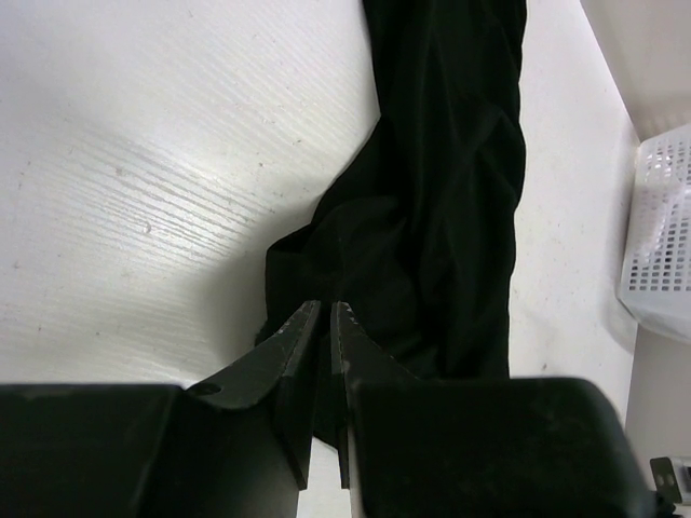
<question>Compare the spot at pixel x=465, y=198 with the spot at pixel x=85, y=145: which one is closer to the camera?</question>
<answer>spot at pixel x=85, y=145</answer>
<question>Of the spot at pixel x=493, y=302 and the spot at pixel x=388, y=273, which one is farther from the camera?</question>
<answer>spot at pixel x=493, y=302</answer>
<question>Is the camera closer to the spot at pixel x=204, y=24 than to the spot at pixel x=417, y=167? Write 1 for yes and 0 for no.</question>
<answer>1</answer>
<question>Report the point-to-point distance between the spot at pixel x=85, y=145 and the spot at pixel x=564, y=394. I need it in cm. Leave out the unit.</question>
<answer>18.1</answer>
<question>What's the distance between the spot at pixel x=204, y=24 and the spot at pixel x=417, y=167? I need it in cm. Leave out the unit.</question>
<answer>14.6</answer>
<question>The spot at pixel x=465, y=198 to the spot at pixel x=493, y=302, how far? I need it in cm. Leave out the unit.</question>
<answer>8.7</answer>
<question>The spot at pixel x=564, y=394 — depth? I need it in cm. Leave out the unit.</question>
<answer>3.3</answer>
